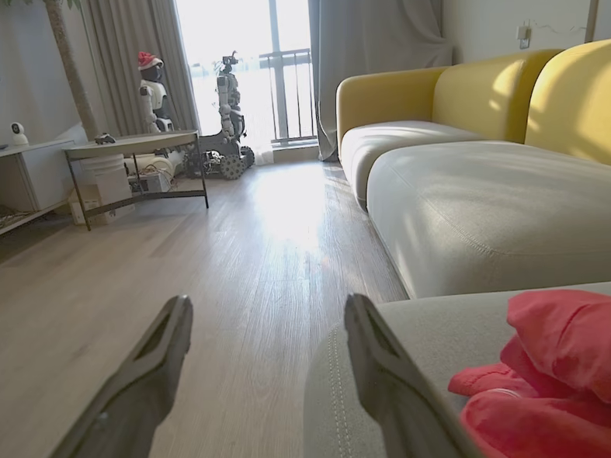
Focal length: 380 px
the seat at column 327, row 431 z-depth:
14.0 in.
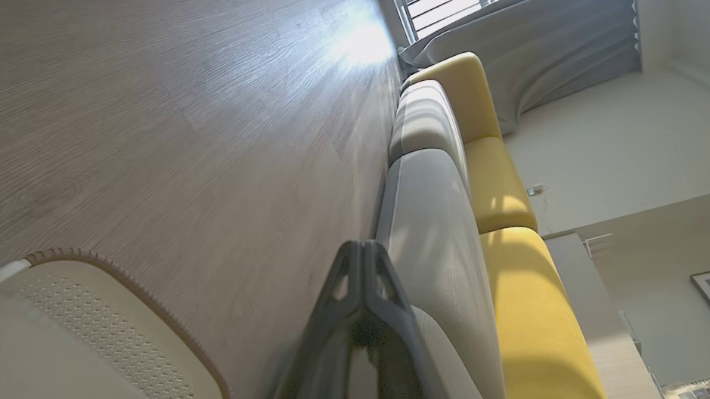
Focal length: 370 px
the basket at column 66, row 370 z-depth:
15.1 in.
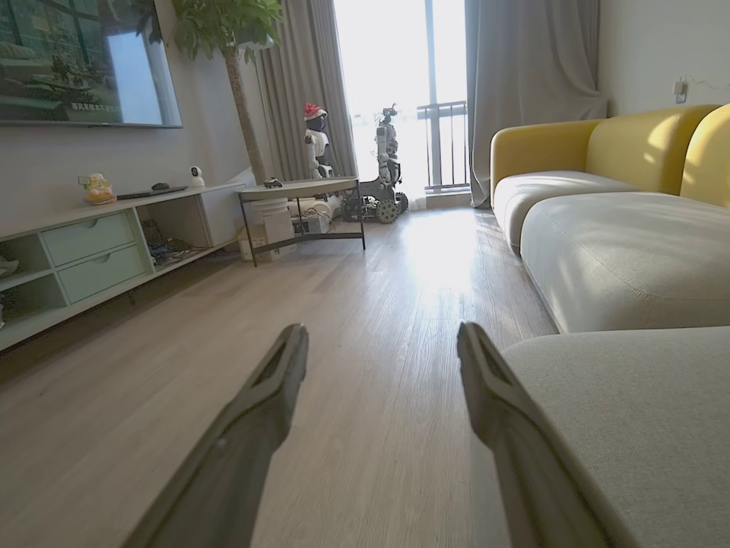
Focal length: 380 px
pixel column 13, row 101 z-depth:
61.2 in.
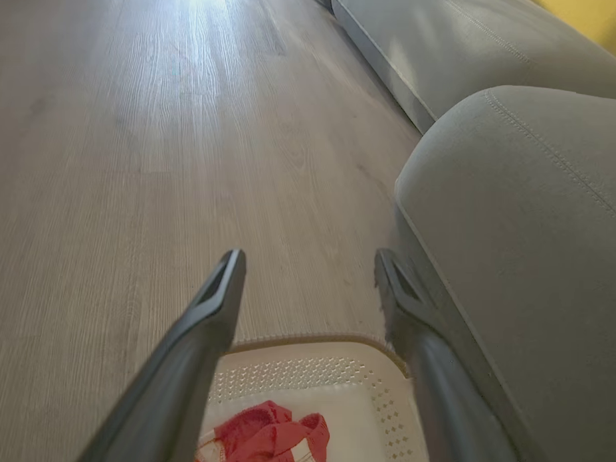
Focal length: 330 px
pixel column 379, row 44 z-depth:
40.3 in.
